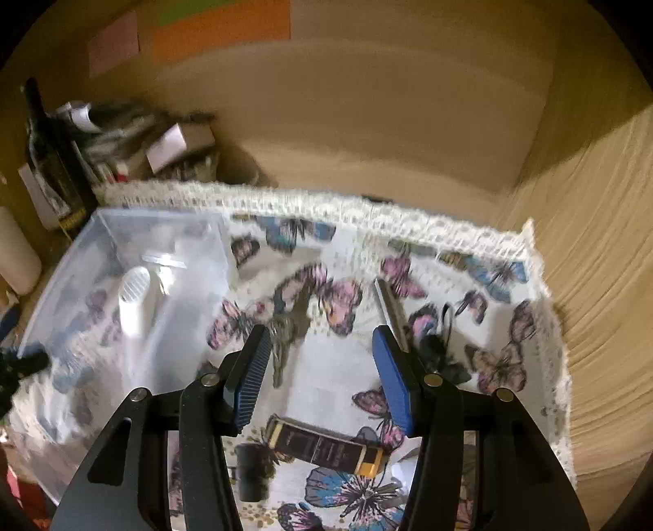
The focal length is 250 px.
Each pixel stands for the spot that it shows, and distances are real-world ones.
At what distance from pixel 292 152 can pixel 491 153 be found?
266 millimetres

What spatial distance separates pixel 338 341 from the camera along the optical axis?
7.75 inches

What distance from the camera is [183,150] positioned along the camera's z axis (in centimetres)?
25.2

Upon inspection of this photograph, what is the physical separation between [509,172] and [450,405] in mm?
337

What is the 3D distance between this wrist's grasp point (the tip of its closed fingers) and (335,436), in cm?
8.2

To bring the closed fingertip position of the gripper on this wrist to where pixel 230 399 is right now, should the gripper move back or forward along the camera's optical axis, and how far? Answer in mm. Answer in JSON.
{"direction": "back", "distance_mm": 61}

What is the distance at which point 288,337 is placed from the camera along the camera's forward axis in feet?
0.65

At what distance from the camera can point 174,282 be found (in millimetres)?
222

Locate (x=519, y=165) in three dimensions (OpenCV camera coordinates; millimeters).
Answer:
(267, -141, 236)

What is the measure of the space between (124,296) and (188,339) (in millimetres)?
69

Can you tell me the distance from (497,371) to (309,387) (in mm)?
167

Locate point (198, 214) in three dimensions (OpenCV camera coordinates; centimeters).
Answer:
(-9.2, -4.3, 17.2)

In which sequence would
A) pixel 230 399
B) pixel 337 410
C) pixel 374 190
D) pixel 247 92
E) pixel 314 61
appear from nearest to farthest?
pixel 230 399
pixel 337 410
pixel 314 61
pixel 247 92
pixel 374 190

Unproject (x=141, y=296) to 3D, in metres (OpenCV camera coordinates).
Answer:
(-0.146, 0.021, 0.168)

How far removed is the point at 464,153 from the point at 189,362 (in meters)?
0.38

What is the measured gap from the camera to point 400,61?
193 mm

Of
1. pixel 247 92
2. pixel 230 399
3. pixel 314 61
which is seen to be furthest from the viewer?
pixel 247 92

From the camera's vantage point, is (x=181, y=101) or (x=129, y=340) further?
(x=181, y=101)

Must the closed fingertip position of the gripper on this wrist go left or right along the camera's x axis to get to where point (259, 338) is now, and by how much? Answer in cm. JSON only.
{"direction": "left", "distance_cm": 2.6}

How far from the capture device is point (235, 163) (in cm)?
33.2

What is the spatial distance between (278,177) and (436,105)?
235mm

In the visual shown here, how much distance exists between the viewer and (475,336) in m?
0.20

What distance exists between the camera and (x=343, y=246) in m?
0.26

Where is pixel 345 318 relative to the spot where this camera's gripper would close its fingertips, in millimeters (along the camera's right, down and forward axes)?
(20, 3, 80)

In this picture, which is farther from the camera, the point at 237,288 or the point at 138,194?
the point at 138,194

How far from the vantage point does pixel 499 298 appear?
0.22 meters

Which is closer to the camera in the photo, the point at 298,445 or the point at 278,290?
the point at 298,445
